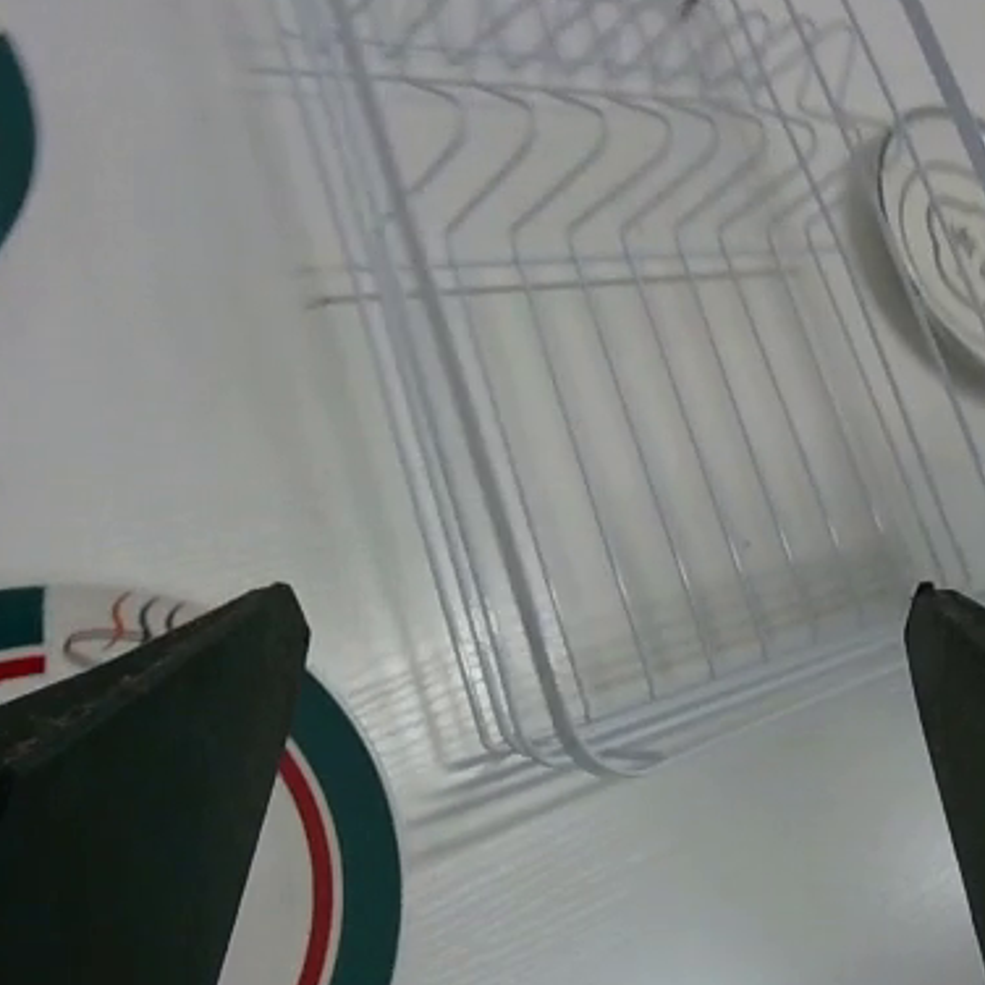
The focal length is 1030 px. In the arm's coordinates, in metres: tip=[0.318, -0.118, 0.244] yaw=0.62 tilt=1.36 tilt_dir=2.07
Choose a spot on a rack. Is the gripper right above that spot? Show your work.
Rack: pixel (692, 444)
Spot straight below the gripper: (275, 827)
Offset right in the picture ≈ 0.163 m
Offset up in the picture ≈ 0.181 m
Picture right, in the arm's axes = (cos(yaw), sin(yaw)) = (cos(0.62), sin(0.62)) = (0.814, 0.581)
Picture up, in the arm's axes = (-sin(yaw), cos(yaw)) = (-0.581, 0.814)
Move = offset right · picture right + offset up · picture up = 0.163 · (0.814, 0.581) + 0.181 · (-0.581, 0.814) = (0.028, 0.242) m
Goal = tip + move = (0.318, -0.118) + (0.028, 0.242) = (0.346, 0.124) m
Length of the move = √(0.028² + 0.242²) = 0.244 m
Lined up (within 0.02 m)? 0.244 ≥ 0.02, so no
